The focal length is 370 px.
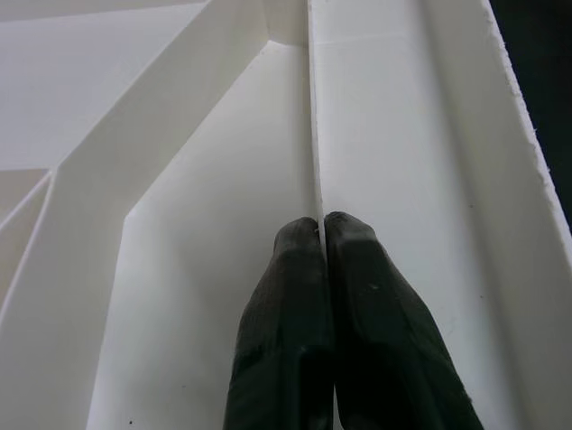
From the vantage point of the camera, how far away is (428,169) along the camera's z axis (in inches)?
5.12

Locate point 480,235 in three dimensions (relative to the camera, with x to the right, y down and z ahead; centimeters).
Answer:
(5.5, 0.6, 10.2)

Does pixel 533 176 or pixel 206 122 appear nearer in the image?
pixel 533 176

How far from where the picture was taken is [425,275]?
0.383 ft

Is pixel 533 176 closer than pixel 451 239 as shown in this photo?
Yes

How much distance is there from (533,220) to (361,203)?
2.08 inches

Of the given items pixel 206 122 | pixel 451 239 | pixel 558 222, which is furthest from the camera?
pixel 206 122

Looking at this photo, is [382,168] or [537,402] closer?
[537,402]

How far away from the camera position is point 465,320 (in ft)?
0.33

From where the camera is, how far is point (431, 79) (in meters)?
0.14

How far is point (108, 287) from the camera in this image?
0.451ft

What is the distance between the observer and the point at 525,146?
0.270 feet

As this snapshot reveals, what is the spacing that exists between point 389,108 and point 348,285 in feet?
0.29

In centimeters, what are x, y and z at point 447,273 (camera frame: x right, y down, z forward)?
(4.9, 1.8, 11.0)

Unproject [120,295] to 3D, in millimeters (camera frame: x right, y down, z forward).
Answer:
(-62, 30, 137)

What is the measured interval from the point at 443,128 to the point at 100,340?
5.60 inches

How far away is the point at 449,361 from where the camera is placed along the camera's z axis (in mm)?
69

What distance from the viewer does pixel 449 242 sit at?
4.47 inches

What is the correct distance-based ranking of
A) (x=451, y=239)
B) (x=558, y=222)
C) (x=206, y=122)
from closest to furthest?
(x=558, y=222) → (x=451, y=239) → (x=206, y=122)

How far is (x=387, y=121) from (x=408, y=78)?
23 millimetres

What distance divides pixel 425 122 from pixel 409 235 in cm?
4.4

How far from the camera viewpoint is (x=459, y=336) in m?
0.10
